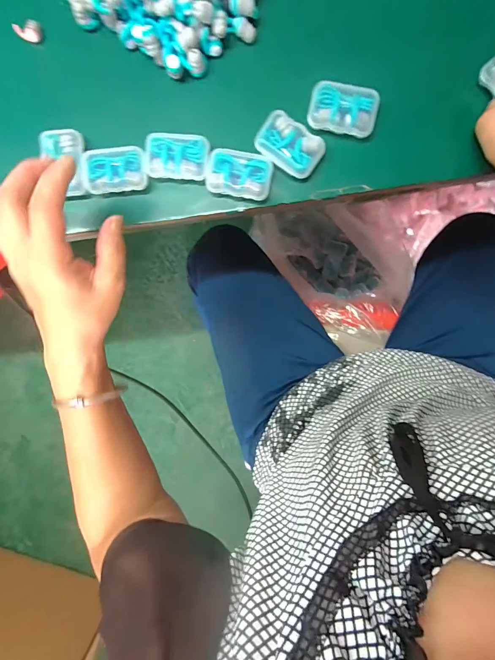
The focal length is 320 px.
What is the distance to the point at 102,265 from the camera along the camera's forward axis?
242 millimetres

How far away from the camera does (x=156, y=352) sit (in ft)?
3.51

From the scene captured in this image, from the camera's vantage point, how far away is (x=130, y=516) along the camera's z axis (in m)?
0.30

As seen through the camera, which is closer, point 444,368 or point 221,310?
point 444,368

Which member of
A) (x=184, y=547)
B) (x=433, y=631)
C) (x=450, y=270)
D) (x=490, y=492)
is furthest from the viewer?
(x=450, y=270)

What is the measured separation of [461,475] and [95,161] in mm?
388

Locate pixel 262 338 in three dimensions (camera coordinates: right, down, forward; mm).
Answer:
(23, 13, 497)

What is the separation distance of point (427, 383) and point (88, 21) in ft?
1.57

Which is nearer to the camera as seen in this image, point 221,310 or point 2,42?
point 2,42

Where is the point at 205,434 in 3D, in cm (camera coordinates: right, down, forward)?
(-14.2, 35.2, 108.5)

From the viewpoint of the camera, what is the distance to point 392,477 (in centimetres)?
24.2

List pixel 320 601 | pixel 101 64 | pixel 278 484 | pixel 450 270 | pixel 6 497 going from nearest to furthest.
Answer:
pixel 320 601, pixel 278 484, pixel 101 64, pixel 450 270, pixel 6 497

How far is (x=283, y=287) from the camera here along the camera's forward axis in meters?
0.50

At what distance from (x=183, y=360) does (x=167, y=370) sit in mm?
62

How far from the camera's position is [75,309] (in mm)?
230

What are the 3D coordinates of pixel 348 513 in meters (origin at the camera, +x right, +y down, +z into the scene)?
(0.073, 0.132, 0.232)

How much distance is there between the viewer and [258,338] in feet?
1.63

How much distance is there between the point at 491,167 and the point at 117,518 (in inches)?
17.40

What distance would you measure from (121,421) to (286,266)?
0.44 meters

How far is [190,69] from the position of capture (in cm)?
27.9

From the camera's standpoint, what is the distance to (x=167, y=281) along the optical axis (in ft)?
3.47

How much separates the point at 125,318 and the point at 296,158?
882mm

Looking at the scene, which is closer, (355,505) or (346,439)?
(355,505)
